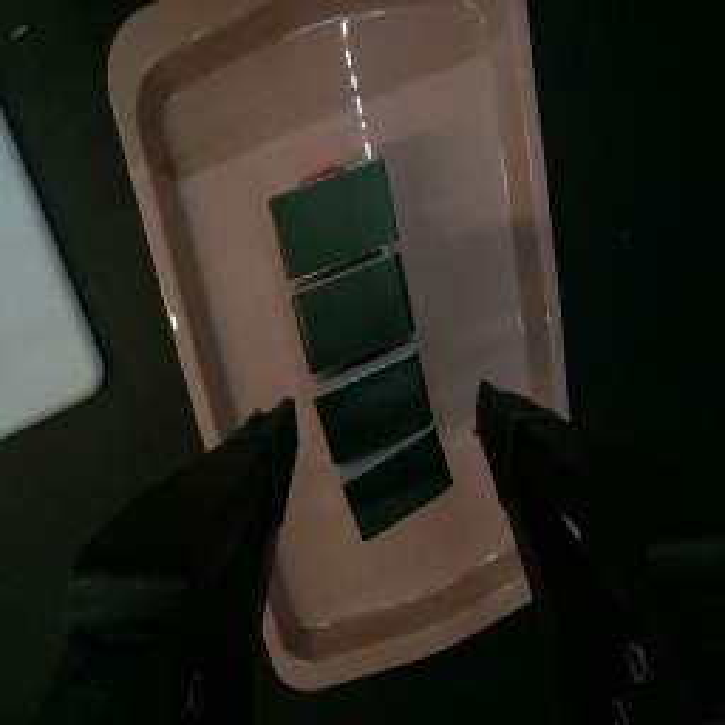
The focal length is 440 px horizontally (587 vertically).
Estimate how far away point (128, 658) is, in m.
0.07
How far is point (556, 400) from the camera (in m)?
0.20
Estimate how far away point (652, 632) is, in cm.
7.0
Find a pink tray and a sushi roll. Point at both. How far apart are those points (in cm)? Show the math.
Pink tray: pixel (199, 199), depth ≈ 17.3 cm
Sushi roll: pixel (363, 341), depth ≈ 15.4 cm
Difference across the image ≈ 7.7 cm
Depth difference = 17.3 − 15.4 = 1.9 cm
Distance = √(difference across the image² + depth difference²) = √(7.7² + 1.9²) = 7.9 cm
